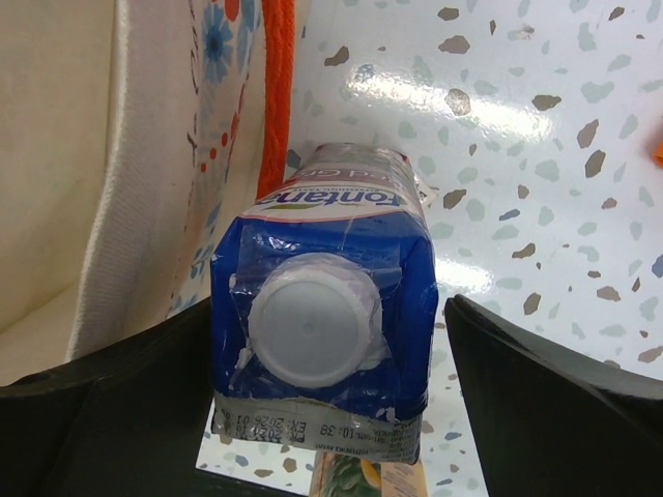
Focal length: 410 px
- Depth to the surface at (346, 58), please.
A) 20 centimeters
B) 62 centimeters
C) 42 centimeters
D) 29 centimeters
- D
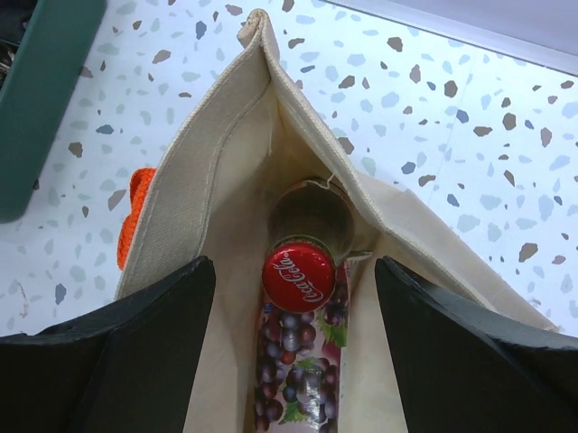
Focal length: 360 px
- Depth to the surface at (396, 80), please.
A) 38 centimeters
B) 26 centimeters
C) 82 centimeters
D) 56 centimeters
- A
